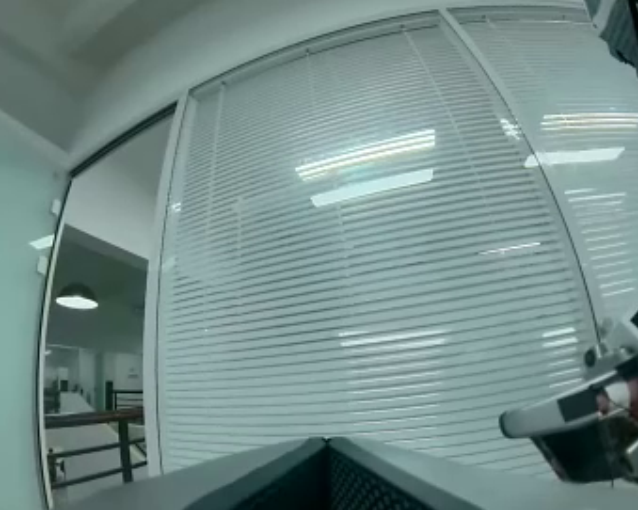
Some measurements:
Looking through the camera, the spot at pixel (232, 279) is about 29 in away.
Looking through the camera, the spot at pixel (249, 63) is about 42 in away.
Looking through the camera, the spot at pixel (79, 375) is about 124 in away.
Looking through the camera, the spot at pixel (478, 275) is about 23 in away.
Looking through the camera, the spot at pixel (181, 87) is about 45 in away.
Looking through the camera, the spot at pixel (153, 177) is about 89 in away.
